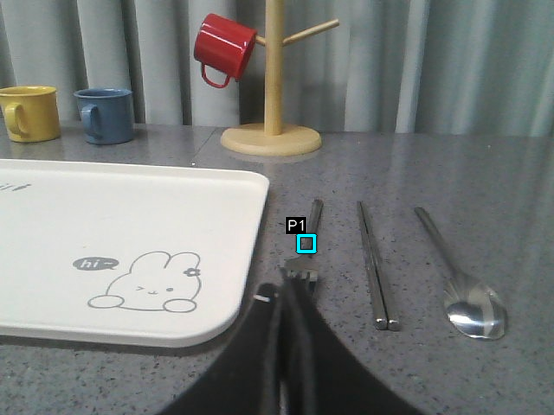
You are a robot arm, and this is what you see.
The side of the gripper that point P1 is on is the right.
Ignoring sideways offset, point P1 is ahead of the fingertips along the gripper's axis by 206 mm.
